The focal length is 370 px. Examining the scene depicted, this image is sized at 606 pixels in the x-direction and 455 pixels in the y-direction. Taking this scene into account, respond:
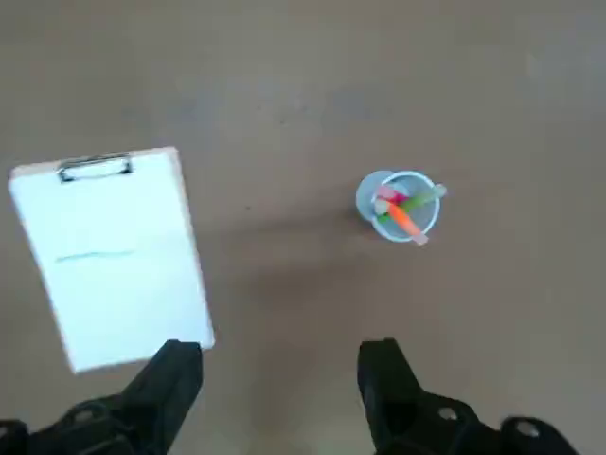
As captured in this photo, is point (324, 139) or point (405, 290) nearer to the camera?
point (324, 139)

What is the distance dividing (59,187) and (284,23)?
0.380 meters

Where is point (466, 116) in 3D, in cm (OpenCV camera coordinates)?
(23.7, -17.1, 53.9)

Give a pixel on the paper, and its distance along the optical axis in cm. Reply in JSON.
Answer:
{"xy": [114, 256], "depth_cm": 52.6}

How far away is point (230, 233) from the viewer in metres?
0.540

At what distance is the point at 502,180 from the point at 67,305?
26.93 inches

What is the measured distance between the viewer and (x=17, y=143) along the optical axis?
486 mm

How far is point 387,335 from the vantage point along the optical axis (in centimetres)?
60.3

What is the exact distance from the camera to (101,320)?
0.546 metres

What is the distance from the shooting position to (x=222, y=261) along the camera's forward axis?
1.796 ft

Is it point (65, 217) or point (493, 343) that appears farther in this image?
point (493, 343)

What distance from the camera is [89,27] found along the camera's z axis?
467mm

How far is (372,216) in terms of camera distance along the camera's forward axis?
482 mm

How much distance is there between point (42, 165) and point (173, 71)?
220 mm

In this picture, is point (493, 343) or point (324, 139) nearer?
point (324, 139)

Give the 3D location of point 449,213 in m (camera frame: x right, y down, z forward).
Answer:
(0.223, -0.027, 0.568)

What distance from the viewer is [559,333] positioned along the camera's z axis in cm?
63.6

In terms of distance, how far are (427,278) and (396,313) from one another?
0.249ft
